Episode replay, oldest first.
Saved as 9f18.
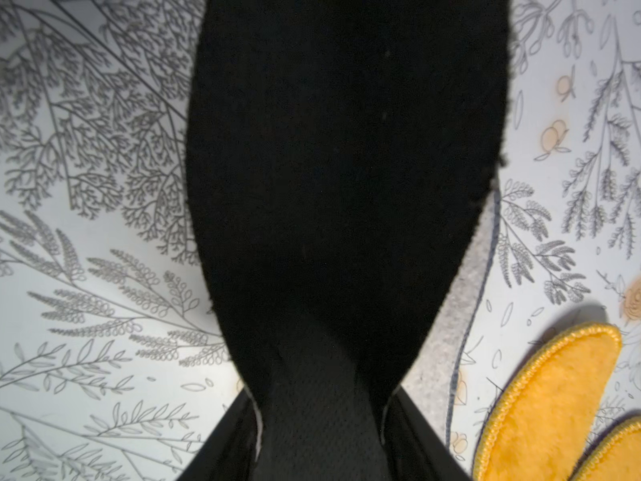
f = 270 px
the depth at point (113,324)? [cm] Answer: Approximately 9.8 cm.
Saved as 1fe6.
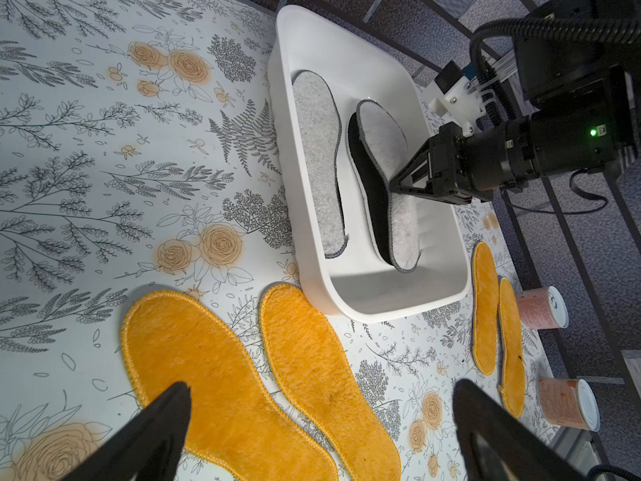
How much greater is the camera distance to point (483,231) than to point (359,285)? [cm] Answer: That's about 24.6 cm.
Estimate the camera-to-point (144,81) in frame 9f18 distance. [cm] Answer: The depth is 8.3 cm.
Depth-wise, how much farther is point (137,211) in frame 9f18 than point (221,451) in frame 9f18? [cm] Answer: Roughly 2.6 cm.
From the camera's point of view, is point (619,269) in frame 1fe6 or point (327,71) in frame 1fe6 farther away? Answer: Point (619,269) in frame 1fe6, by depth.
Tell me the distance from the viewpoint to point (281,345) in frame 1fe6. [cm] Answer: 26.5 cm, roughly.
